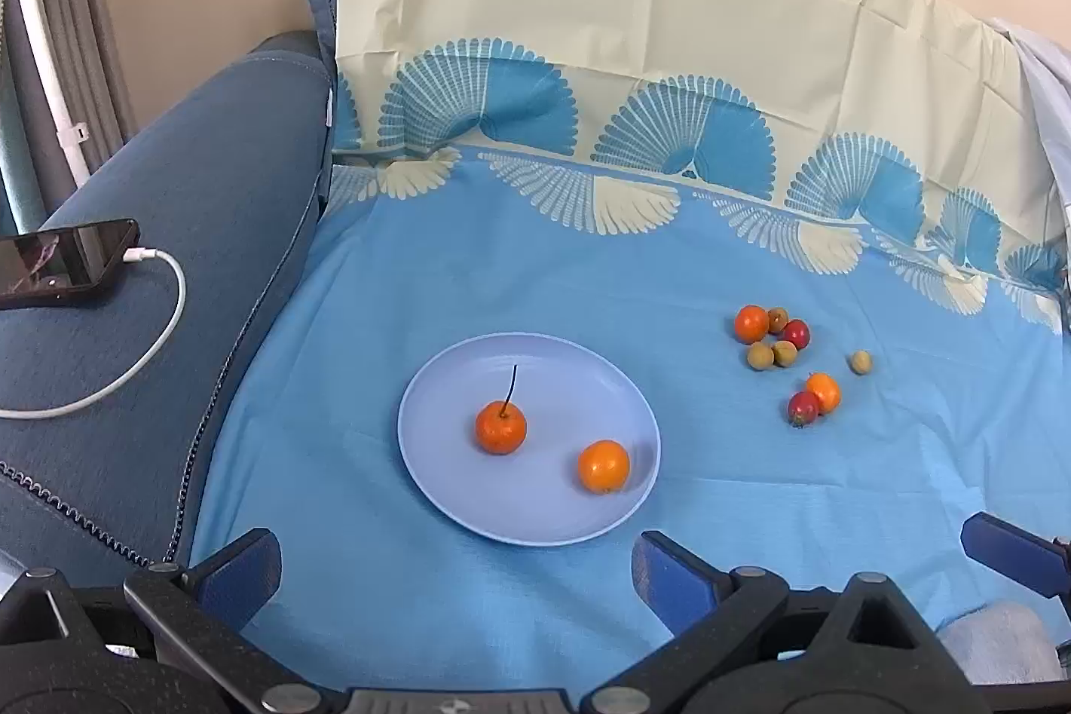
Q1. After a pan to centre the phone seen at (62, 265) that goes twice as far as needed, on which side of centre does the phone seen at (62, 265) end up, left or right?
A1. right

Q2. If this image were split down the middle into two tiles, which tile would lack the phone seen at (62, 265), left or right?
A2. right

